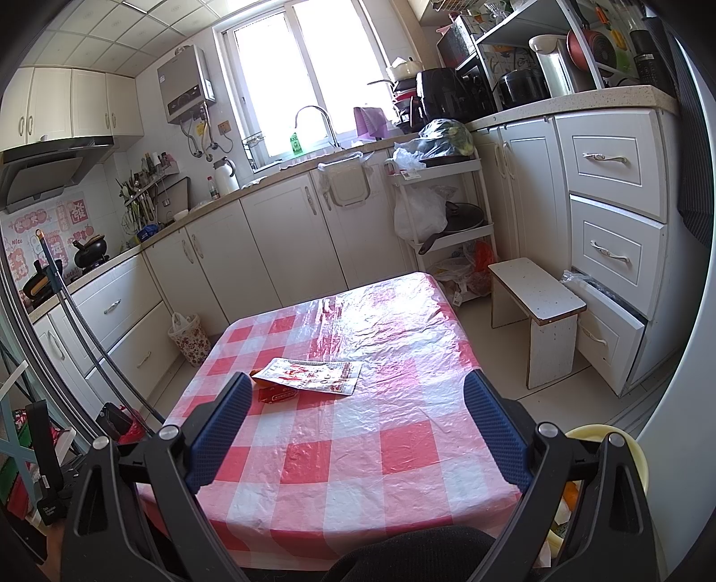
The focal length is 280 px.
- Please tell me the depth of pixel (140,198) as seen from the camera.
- 1.45 m
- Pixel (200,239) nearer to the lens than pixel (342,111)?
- Yes
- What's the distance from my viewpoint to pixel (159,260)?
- 1.29 m
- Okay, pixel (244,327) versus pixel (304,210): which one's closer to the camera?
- Pixel (244,327)
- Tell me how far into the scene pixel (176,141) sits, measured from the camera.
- 1.42 m
